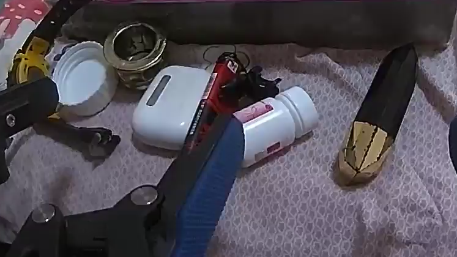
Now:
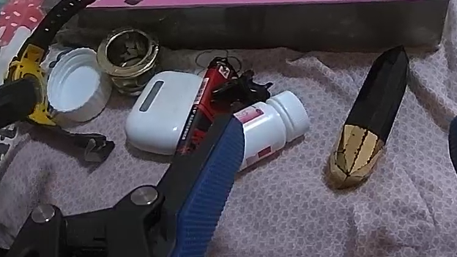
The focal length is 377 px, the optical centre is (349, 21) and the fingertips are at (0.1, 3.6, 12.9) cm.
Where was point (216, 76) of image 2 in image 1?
[224, 71]
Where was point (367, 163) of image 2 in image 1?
[376, 159]
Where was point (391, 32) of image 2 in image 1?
[400, 29]
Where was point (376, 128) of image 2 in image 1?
[385, 125]
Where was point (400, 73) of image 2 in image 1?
[409, 70]
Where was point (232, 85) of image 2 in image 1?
[241, 81]
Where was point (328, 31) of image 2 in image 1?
[336, 28]
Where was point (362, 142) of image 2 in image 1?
[372, 138]
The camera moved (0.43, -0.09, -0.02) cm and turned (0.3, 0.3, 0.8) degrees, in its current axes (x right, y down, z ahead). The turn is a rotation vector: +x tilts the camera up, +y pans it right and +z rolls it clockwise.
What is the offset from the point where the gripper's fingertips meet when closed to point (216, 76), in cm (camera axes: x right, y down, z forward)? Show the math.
Same point in image 1: (224, 71)
Lens distortion: small
Without the rotation = (224, 71) rotated by (-0.3, -0.3, -0.8) degrees = (222, 75)
Shift in x = 222 - 216 = 6 px, too small to triangulate
Estimated depth ≈ 21.0 cm
Right of the camera ≈ -7.8 cm
Down from the camera ≈ 3.3 cm
From the fingertips = (right, down, depth) - fingertips = (-7.8, 3.3, 21.0) - (0.1, 3.6, 12.9) = (-7.9, -0.3, 8.1) cm
If I closed now, would that point be between the fingertips? no
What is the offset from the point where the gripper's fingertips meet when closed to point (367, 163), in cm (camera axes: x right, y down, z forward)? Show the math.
Same point in image 1: (376, 159)
Lens distortion: small
Without the rotation = (376, 159) rotated by (-0.3, -0.3, -0.8) degrees = (376, 161)
Shift in x = 376 - 367 = 9 px, too small to triangulate
Estimated depth ≈ 17.0 cm
Right of the camera ≈ 0.9 cm
Down from the camera ≈ 6.7 cm
From the fingertips = (right, down, depth) - fingertips = (0.9, 6.7, 17.0) - (0.1, 3.6, 12.9) = (0.8, 3.1, 4.1) cm
If I closed now, would that point be between the fingertips? no
